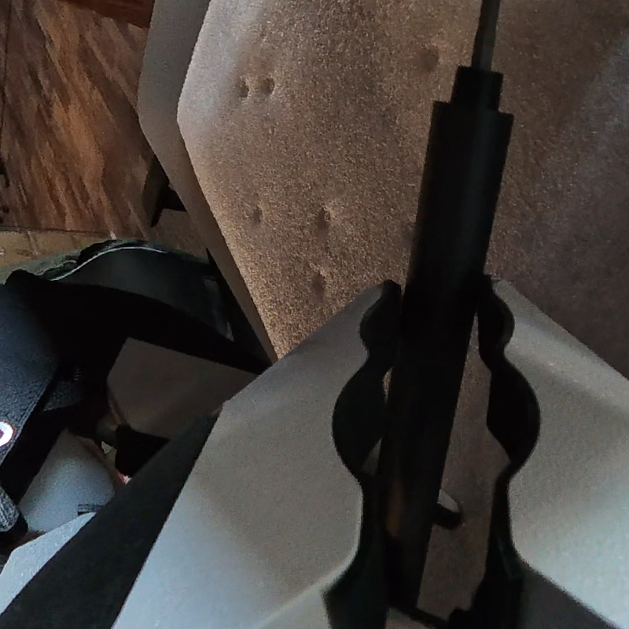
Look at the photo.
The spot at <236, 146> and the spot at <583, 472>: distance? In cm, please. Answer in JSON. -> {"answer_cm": 24.4}
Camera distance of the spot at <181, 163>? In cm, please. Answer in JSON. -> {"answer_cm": 36.4}
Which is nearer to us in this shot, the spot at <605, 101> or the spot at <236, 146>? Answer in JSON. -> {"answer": "spot at <605, 101>"}
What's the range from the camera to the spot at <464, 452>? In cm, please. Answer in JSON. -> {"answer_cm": 17.4}
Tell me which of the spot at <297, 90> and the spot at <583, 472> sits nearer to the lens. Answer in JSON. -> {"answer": "spot at <583, 472>"}
